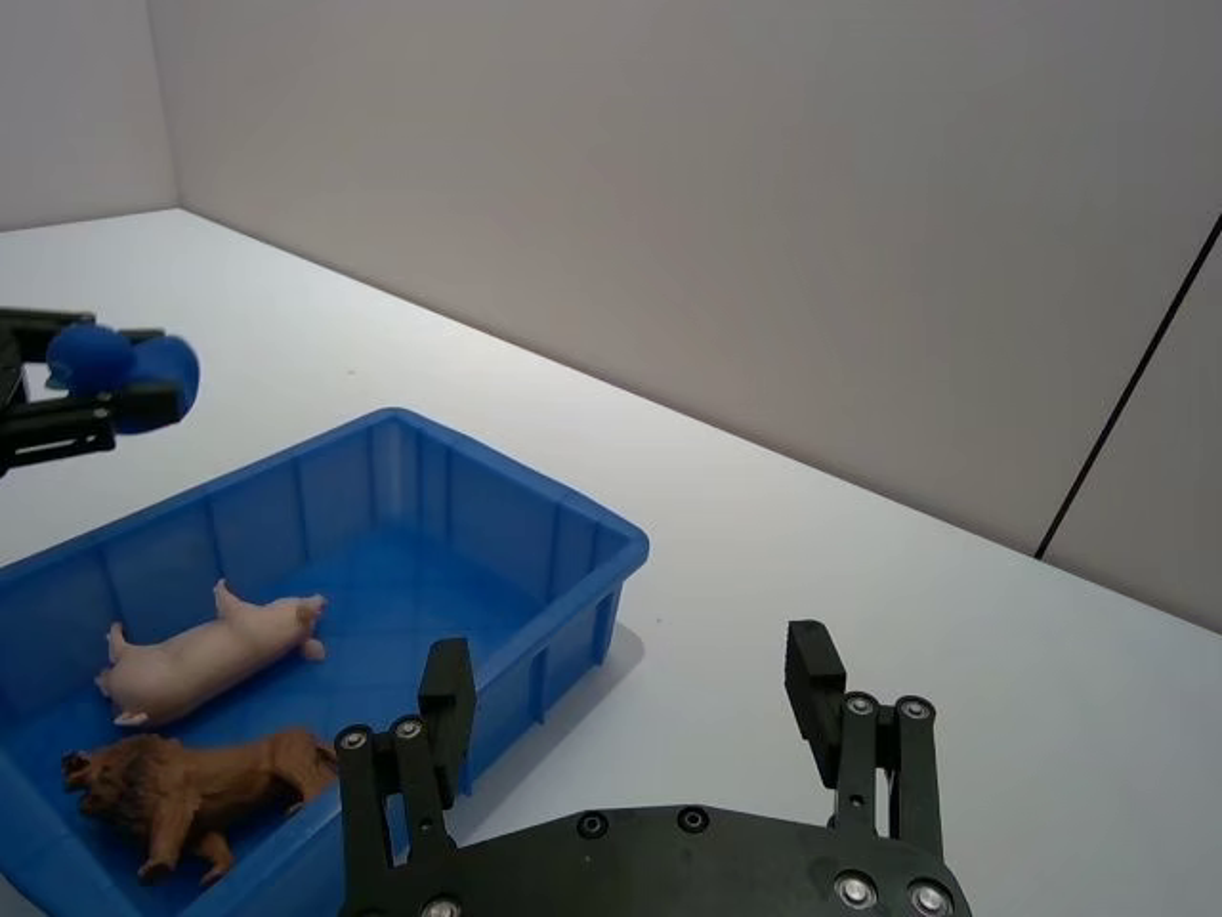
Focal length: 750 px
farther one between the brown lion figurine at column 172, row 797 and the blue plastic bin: blue plastic bin
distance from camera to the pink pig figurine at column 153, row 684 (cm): 29.8
